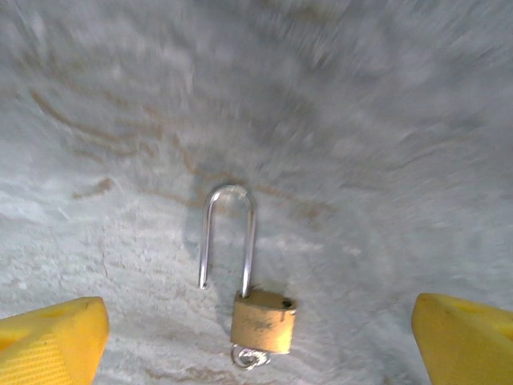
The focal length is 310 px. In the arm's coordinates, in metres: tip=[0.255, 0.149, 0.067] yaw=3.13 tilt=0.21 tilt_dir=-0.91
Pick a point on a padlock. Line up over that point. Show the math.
Padlock: pixel (264, 319)
Where the gripper would land: (275, 236)
Offset right in the picture ≈ -0.005 m
Offset up in the picture ≈ -0.038 m
Picture right, in the arm's axes = (cos(yaw), sin(yaw)) = (cos(3.13), sin(3.13)) = (-1.000, 0.012)
Picture up, in the arm's axes = (-sin(yaw), cos(yaw)) = (-0.012, -1.000)
Move = offset right · picture right + offset up · picture up = -0.005 · (-1.000, 0.012) + (-0.038) · (-0.012, -1.000) = (0.005, 0.038) m
New position = tip + move = (0.255, 0.149) + (0.005, 0.038) = (0.260, 0.187) m
Distance to move = √(0.005² + 0.038²) = 0.038 m
Lined up before the move (within 0.02 m)? 0.038 ≥ 0.02, so no
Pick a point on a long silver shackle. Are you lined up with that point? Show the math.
Long silver shackle: pixel (229, 233)
Where the gripper would land: (275, 236)
Offset right in the picture ≈ -0.021 m
Offset up in the picture ≈ 0.001 m
Picture right, in the arm's axes = (cos(yaw), sin(yaw)) = (cos(3.13), sin(3.13)) = (-1.000, 0.012)
Picture up, in the arm's axes = (-sin(yaw), cos(yaw)) = (-0.012, -1.000)
Move = offset right · picture right + offset up · picture up = -0.021 · (-1.000, 0.012) + 0.001 · (-0.012, -1.000) = (0.021, -0.001) m
New position = tip + move = (0.255, 0.149) + (0.021, -0.001) = (0.276, 0.148) m
Distance to move = √(0.021² + (-0.001)²) = 0.021 m
Lined up (within 0.02 m)? 0.021 ≥ 0.02, so no
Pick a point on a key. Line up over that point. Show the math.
Key: pixel (250, 358)
Where the gripper would land: (275, 236)
Offset right in the picture ≈ -0.014 m
Offset up in the picture ≈ -0.074 m
Picture right, in the arm's axes = (cos(yaw), sin(yaw)) = (cos(3.13), sin(3.13)) = (-1.000, 0.012)
Picture up, in the arm's axes = (-sin(yaw), cos(yaw)) = (-0.012, -1.000)
Move = offset right · picture right + offset up · picture up = -0.014 · (-1.000, 0.012) + (-0.074) · (-0.012, -1.000) = (0.015, 0.074) m
New position = tip + move = (0.255, 0.149) + (0.015, 0.074) = (0.270, 0.223) m
Distance to move = √(0.015² + 0.074²) = 0.076 m
Lined up before the move (within 0.02 m)? 0.076 ≥ 0.02, so no
